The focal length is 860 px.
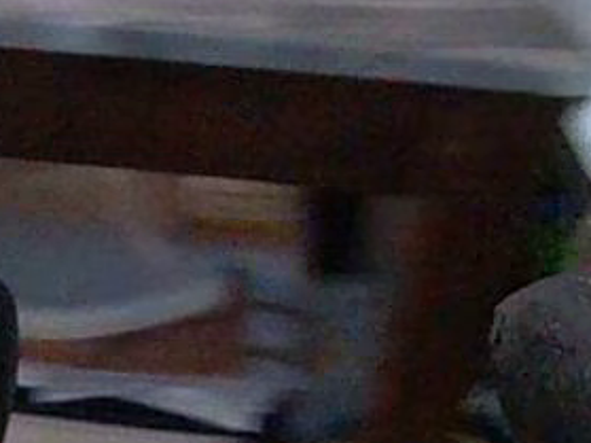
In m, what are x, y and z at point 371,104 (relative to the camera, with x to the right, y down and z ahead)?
(0.034, -0.054, 0.411)

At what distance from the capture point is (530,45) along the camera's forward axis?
41.2 cm

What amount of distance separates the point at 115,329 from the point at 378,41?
502mm

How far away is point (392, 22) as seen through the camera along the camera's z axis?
0.420 metres

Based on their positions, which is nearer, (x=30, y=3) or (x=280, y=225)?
(x=30, y=3)

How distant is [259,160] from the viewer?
1.416 feet

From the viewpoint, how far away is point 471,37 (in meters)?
0.414

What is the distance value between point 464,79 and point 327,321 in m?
0.521

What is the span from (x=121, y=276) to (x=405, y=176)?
1.632 ft

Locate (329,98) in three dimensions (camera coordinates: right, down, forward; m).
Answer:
(0.015, -0.057, 0.410)

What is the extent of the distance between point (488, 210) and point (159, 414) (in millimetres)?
468

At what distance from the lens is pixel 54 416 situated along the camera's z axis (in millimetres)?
805

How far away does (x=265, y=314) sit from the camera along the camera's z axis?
34.88 inches

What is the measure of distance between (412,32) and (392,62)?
0.024 metres

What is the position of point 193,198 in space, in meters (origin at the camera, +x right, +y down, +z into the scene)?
(-0.118, -0.026, 0.983)

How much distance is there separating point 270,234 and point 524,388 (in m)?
0.869

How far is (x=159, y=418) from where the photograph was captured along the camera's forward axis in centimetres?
81.0

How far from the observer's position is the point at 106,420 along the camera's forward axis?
80.9 centimetres

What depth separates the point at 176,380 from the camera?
0.806m
